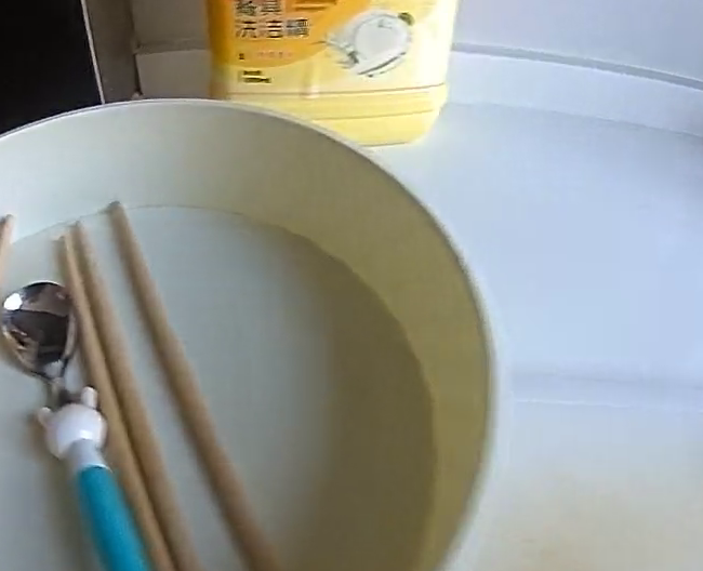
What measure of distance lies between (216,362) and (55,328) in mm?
71

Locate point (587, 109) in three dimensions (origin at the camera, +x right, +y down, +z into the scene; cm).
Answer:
(16.3, -13.1, 44.2)

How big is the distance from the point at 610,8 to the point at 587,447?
311mm

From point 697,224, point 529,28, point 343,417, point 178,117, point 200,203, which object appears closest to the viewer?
point 343,417

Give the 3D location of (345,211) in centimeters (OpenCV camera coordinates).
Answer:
(-0.3, -3.2, 28.1)

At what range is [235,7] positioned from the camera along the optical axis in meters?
0.32

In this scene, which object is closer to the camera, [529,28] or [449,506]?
[449,506]

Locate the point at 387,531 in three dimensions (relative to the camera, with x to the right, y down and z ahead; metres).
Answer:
(0.012, 0.081, 0.209)

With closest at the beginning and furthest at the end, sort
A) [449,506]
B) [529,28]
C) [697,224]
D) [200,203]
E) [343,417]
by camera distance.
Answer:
1. [449,506]
2. [343,417]
3. [200,203]
4. [697,224]
5. [529,28]

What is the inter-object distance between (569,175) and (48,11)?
0.32m

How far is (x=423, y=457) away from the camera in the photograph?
0.754ft

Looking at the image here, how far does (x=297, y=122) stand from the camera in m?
0.28

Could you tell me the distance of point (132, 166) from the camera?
0.31 meters

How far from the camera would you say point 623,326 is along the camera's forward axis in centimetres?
30.2

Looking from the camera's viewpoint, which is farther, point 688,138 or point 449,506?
point 688,138

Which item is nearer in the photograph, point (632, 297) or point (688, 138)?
point (632, 297)

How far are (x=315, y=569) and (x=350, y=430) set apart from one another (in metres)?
0.06

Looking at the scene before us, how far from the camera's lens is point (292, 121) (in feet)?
0.90

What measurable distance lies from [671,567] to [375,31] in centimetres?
29.0

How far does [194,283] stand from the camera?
11.23 inches

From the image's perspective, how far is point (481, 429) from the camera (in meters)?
0.18

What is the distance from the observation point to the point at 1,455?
224 mm

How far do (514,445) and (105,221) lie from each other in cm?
21.8
